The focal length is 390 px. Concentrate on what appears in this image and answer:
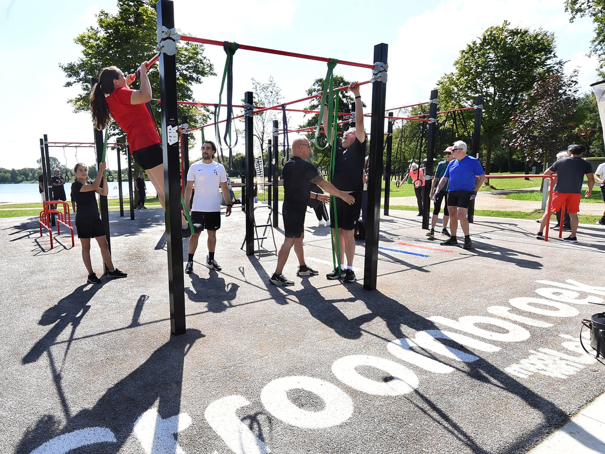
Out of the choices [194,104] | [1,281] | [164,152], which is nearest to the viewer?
[164,152]

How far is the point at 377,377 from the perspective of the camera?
2.67 meters

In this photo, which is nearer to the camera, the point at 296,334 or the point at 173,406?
the point at 173,406

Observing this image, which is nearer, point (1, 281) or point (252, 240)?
point (1, 281)

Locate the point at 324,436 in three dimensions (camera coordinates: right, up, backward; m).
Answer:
(0.11, -1.08, -2.05)

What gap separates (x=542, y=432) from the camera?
2144 millimetres

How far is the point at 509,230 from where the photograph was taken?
372 inches

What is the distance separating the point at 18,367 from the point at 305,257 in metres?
4.58

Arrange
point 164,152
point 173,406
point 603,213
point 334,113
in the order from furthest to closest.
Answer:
point 603,213
point 334,113
point 164,152
point 173,406

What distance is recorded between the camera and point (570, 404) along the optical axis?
240cm

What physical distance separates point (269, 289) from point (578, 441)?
323cm

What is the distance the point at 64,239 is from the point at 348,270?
22.6ft

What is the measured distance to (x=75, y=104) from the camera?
80.3 ft

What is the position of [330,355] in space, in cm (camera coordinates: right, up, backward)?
(21, -96, -299)

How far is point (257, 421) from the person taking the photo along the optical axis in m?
2.17

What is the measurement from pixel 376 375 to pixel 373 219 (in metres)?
2.23

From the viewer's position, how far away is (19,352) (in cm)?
294

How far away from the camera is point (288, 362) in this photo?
112 inches

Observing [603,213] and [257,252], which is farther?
[603,213]

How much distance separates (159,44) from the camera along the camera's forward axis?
302 centimetres

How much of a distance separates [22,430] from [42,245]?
22.8ft

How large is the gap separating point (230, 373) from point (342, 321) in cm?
135

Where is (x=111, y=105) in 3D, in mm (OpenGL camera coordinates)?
(-1794, 1137, -3555)
